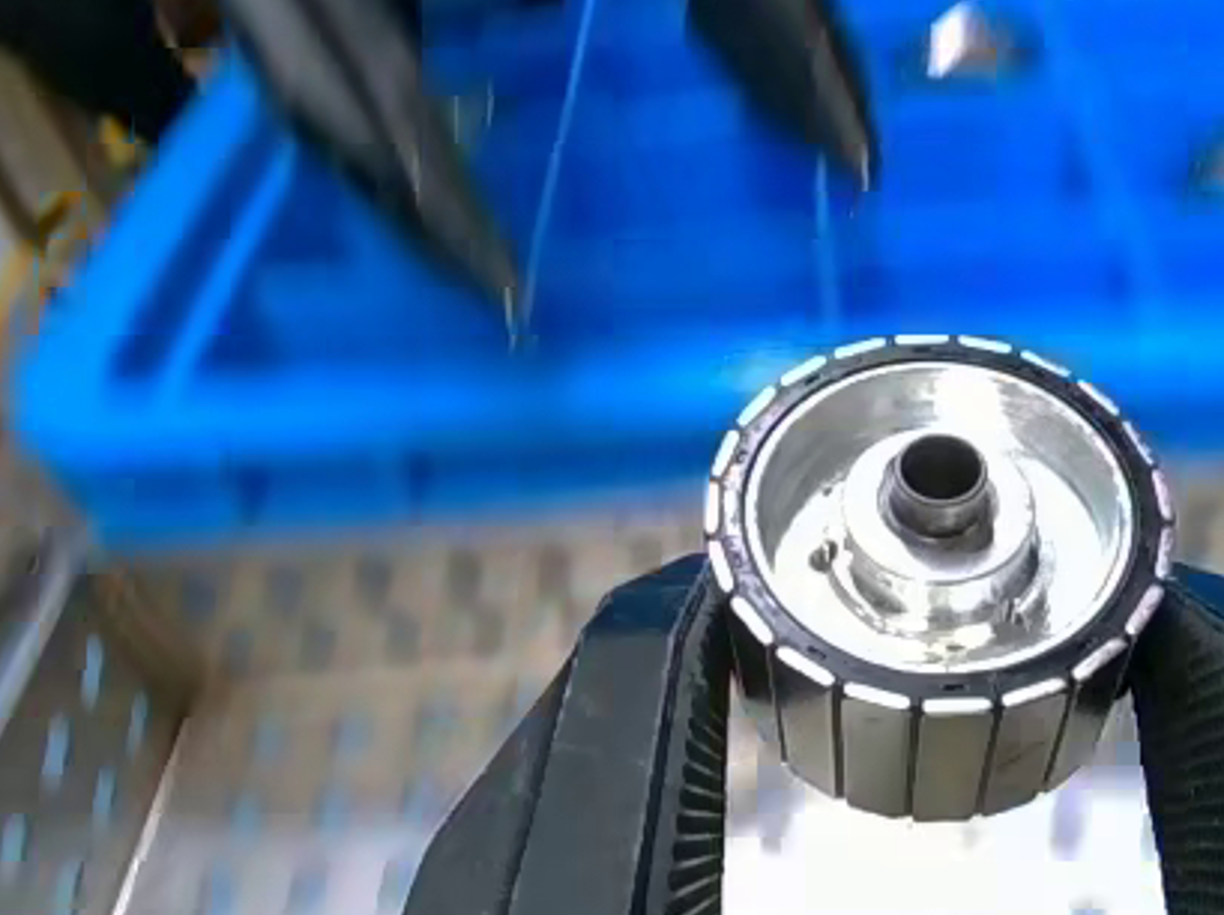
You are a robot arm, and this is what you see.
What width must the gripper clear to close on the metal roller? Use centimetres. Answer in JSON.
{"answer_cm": 3.3}
